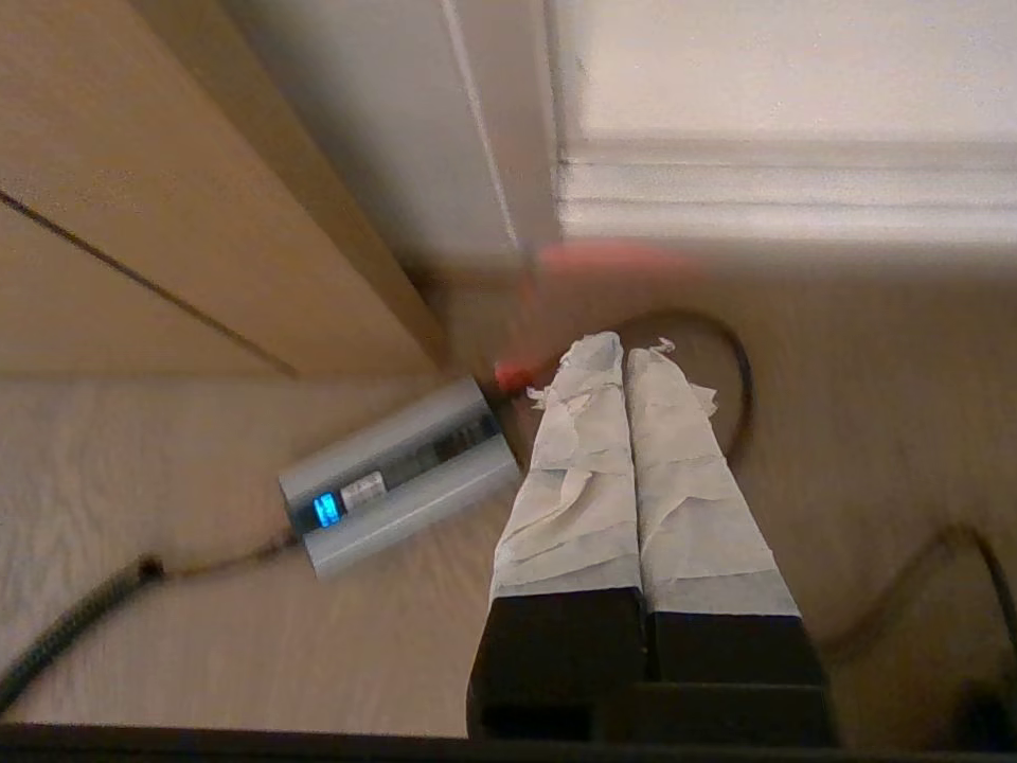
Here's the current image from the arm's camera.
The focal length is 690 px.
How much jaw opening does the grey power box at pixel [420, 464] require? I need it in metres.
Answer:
0.112 metres, roughly.
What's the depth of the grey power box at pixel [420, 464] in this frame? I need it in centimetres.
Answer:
Roughly 67.6 centimetres from the viewpoint.
